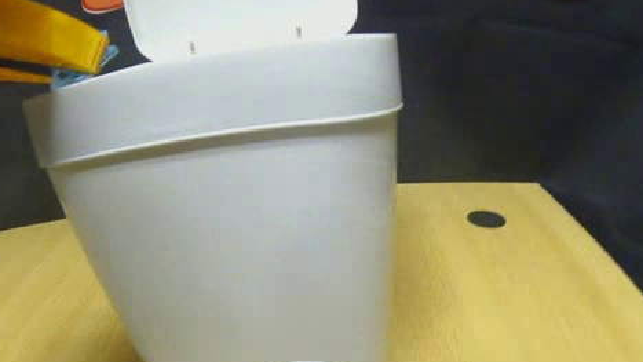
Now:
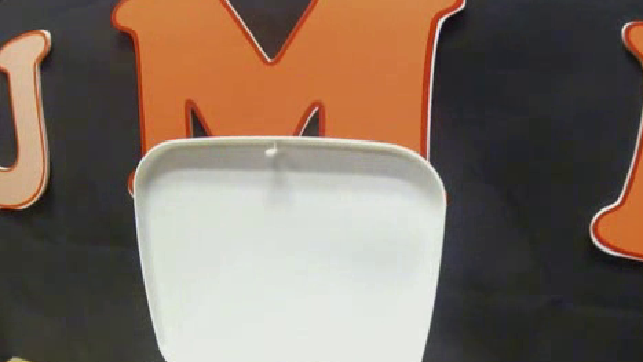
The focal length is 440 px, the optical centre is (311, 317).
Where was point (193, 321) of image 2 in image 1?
[171, 17]
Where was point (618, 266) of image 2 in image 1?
out of view
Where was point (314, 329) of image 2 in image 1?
out of view
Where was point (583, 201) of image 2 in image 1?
out of view
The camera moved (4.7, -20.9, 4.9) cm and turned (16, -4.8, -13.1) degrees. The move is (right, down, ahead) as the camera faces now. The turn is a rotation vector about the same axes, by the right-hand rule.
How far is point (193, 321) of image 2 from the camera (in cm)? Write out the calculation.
Match in image 1: (171, 17)
Lens distortion: too large to triangulate
Estimated depth: about 28.4 cm
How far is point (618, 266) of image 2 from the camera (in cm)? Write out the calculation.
Match in image 1: out of view, so can't triangulate
Estimated depth: about 37.1 cm
